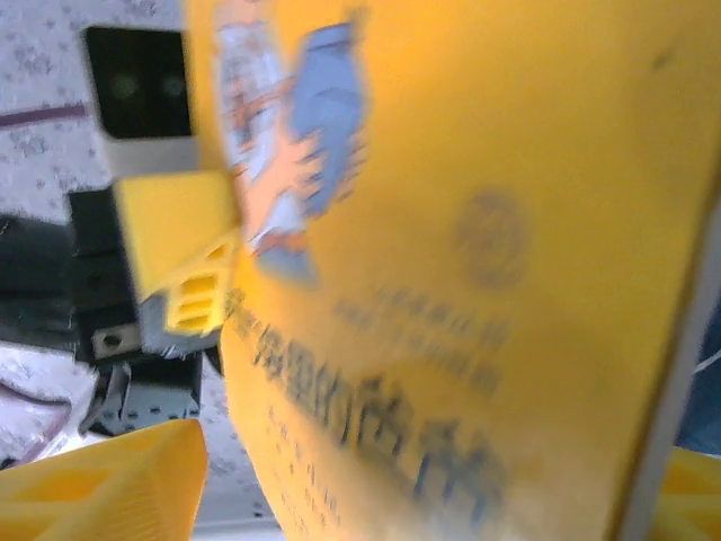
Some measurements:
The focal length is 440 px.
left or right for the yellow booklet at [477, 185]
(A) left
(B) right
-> (B)
